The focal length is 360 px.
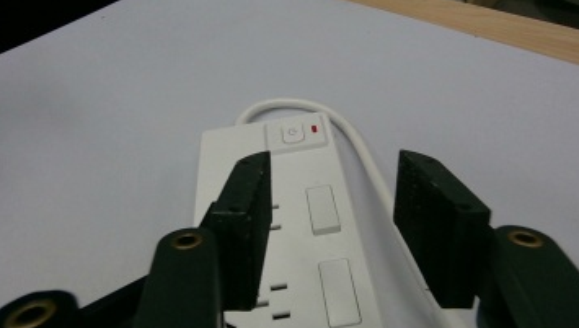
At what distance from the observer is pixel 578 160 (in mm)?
211

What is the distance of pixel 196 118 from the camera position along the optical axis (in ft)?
0.931

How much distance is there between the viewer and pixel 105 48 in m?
0.380

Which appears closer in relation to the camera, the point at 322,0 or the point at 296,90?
the point at 296,90

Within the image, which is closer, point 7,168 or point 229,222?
point 229,222

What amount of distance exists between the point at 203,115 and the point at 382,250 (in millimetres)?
175

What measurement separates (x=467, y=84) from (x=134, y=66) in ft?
0.992

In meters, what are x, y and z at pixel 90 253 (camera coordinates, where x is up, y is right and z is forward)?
(-0.053, -0.117, 0.215)

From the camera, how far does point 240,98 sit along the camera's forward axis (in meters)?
0.293

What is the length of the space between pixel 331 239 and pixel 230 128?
10.5 cm

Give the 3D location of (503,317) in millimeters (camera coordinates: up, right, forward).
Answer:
(-27, 38, 62)

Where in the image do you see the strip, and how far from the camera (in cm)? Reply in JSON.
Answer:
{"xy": [286, 230], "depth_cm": 17.9}

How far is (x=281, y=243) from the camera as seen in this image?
175 millimetres

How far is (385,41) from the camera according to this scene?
1.052 feet

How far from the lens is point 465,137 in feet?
0.769

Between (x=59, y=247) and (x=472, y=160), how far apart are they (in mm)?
262

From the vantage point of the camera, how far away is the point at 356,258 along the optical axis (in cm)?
16.4

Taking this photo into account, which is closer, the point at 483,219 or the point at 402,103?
the point at 483,219
